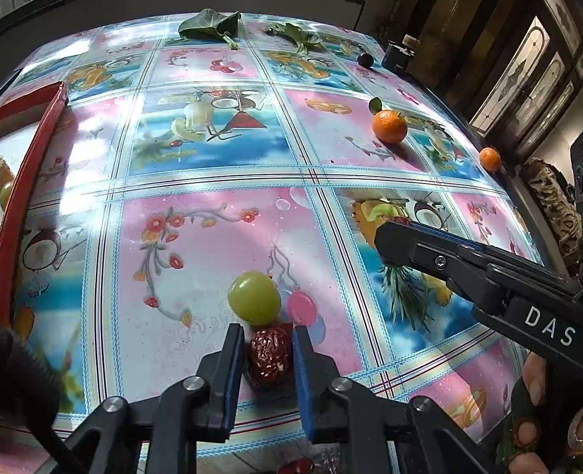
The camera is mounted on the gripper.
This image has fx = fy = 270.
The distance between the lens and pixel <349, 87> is 32cm.
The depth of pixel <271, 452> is 9cm.
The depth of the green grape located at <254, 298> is 11cm.
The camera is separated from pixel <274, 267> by 15cm.
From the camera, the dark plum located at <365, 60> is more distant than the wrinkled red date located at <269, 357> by 29cm.
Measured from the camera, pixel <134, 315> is 12cm away.
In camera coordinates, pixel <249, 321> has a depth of 12cm.
